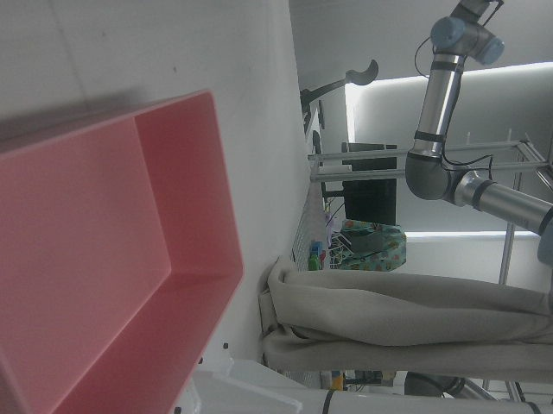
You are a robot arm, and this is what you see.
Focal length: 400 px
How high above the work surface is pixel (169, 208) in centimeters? 2.0
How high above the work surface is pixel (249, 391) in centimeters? 9.7
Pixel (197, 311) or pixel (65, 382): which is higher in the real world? pixel (197, 311)
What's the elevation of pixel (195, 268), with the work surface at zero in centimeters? 3.7
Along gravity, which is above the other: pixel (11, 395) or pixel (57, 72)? pixel (11, 395)
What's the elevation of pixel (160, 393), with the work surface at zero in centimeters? 8.6
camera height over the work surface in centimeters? 27.5
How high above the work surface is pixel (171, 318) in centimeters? 4.7
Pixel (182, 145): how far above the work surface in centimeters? 5.7
